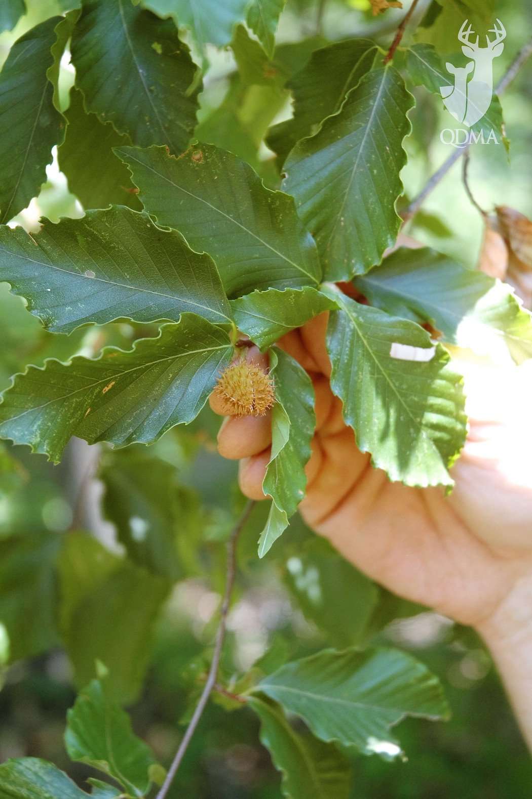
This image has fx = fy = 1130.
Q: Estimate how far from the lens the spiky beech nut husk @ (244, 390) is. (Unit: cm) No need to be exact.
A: 38
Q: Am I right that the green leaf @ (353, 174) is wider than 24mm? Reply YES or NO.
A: YES
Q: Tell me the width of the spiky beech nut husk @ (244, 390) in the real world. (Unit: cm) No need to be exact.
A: 2
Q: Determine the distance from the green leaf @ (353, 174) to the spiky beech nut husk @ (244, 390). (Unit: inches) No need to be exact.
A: 3
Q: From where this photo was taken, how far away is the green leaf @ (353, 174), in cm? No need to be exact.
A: 39
